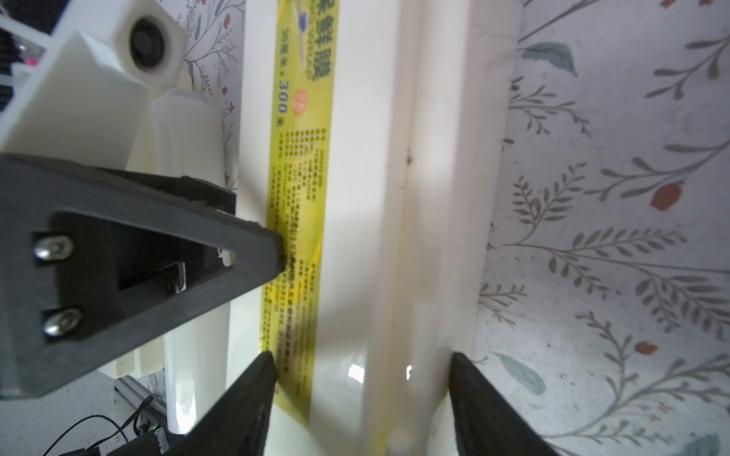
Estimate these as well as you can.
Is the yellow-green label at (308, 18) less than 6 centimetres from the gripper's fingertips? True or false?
False
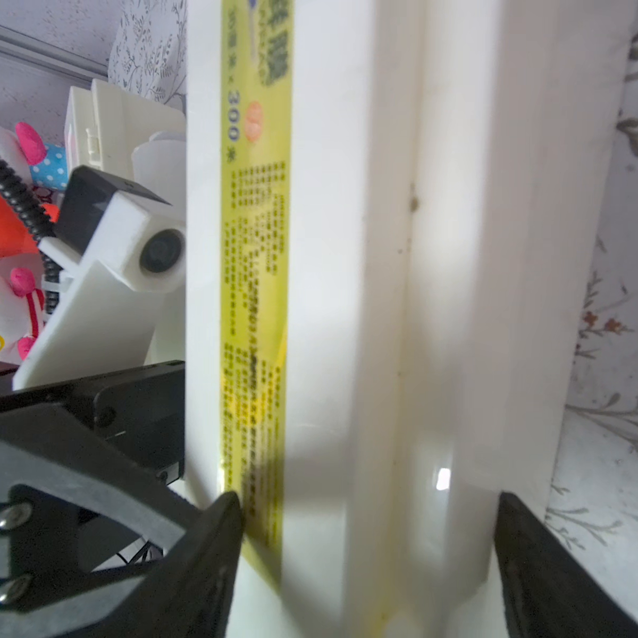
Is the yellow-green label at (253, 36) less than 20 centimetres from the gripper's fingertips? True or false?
True
